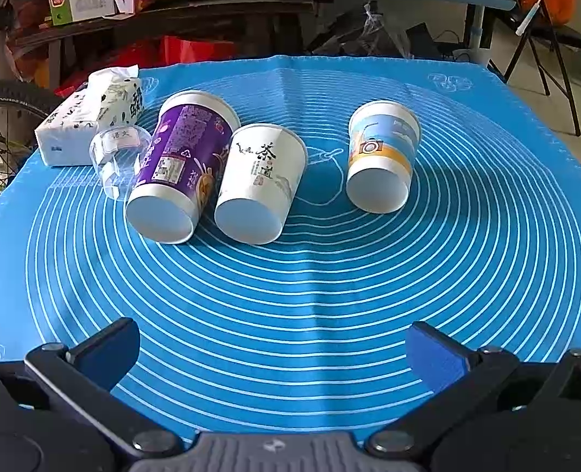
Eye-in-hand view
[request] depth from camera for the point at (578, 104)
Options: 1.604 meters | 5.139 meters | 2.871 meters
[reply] 1.604 meters
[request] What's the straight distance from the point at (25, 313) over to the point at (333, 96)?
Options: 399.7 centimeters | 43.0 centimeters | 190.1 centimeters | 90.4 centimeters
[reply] 43.0 centimeters
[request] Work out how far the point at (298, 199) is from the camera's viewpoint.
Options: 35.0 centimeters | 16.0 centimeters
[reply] 35.0 centimeters
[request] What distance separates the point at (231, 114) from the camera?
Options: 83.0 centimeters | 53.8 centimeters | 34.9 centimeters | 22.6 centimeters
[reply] 34.9 centimeters
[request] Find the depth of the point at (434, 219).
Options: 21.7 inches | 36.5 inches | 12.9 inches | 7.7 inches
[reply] 12.9 inches
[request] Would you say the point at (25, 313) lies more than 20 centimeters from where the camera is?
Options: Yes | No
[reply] Yes
